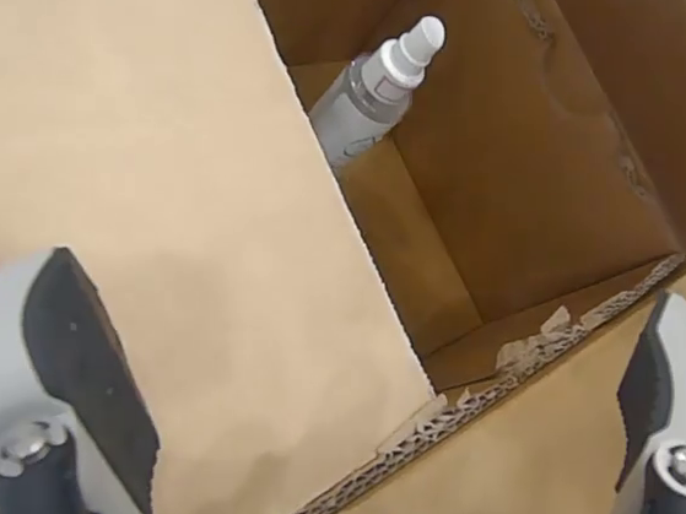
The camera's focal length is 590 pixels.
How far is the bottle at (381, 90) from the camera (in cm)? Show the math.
Actual span ≈ 3.7 cm
Endpoints: (353, 59), (404, 115)
Span in the image = √((404 − 353)² + (115 − 59)²) = 76 px
Depth = focal length × actual span ÷ span in the image = 590 × 3.7 ÷ 76 = 28.7 cm
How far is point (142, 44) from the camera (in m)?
0.17
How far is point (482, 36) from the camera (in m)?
0.35
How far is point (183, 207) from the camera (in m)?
0.16
